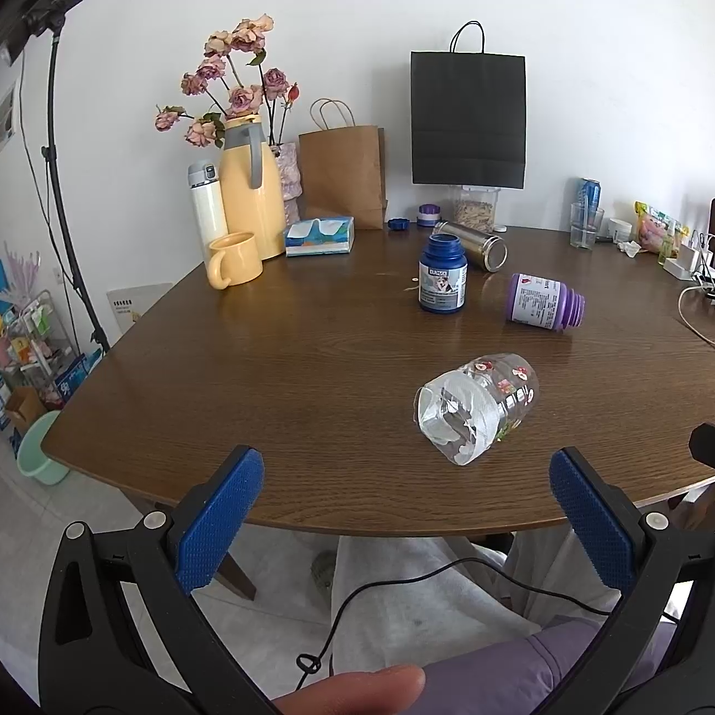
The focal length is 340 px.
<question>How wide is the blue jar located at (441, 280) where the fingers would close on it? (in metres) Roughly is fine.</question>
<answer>0.06m</answer>
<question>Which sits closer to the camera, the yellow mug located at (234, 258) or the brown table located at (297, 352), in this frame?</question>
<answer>the brown table</answer>
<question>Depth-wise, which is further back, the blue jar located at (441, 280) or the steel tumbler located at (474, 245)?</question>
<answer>the steel tumbler</answer>
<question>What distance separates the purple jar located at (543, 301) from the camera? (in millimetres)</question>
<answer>387mm</answer>
